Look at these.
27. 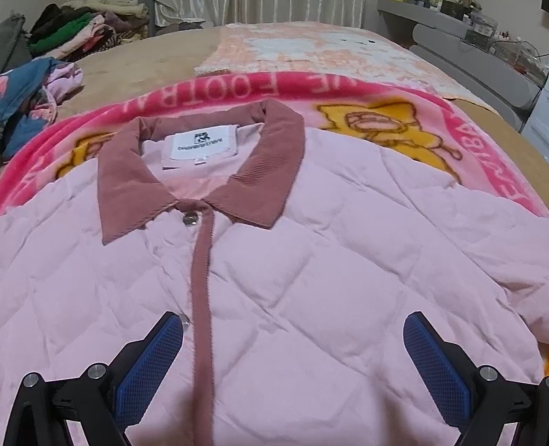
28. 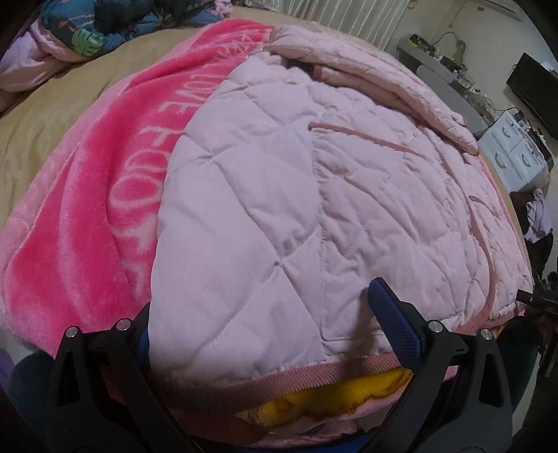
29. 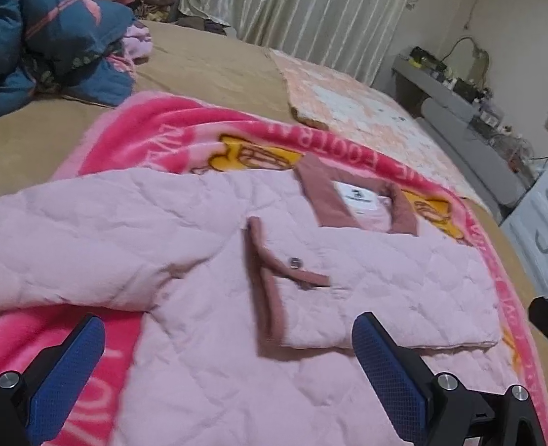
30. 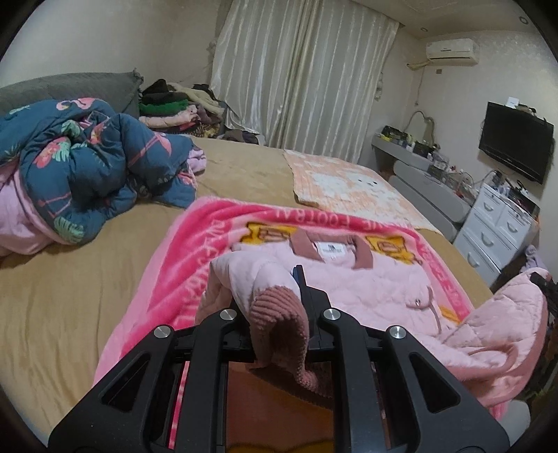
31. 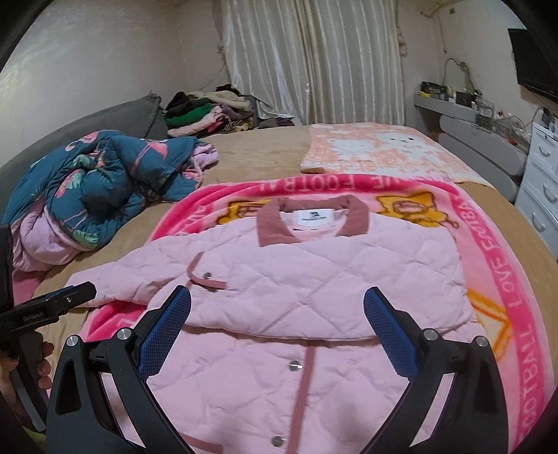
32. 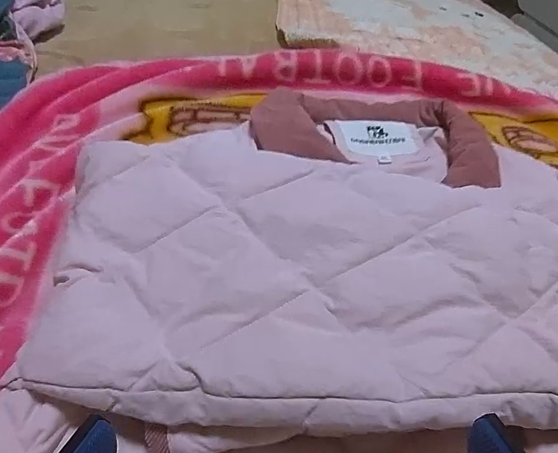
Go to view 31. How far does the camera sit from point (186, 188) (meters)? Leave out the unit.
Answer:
0.748
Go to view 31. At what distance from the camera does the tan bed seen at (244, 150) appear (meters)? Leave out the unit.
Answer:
1.132
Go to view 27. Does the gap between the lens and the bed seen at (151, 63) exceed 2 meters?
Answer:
nope
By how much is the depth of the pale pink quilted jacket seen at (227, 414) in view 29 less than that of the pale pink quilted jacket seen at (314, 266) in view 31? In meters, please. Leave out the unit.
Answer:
0.111
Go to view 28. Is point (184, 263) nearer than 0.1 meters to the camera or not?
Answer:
yep
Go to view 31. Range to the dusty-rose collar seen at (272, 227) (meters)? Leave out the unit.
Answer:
0.424
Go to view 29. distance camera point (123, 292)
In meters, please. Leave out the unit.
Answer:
0.229
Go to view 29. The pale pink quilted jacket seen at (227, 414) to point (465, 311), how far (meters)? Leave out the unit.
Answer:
0.353
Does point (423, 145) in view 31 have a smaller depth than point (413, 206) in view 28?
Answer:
nope
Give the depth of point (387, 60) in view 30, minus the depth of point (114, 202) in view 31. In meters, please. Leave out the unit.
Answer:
1.399
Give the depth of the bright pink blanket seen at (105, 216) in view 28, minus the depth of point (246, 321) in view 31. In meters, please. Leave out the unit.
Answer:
-0.152
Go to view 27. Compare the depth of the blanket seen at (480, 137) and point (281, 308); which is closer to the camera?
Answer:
point (281, 308)
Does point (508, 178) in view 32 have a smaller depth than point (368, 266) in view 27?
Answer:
nope
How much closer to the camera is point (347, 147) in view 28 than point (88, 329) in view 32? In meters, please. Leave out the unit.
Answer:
0.037
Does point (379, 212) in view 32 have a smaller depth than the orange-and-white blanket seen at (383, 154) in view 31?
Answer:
yep
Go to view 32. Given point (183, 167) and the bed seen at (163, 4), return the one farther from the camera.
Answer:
bed seen at (163, 4)
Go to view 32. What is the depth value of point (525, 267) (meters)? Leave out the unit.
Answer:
0.231
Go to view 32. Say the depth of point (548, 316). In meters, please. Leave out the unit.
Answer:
0.208
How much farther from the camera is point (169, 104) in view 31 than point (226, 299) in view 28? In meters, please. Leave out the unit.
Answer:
1.677
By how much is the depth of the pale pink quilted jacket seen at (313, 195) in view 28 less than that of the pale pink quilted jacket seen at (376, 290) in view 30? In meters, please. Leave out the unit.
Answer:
0.279
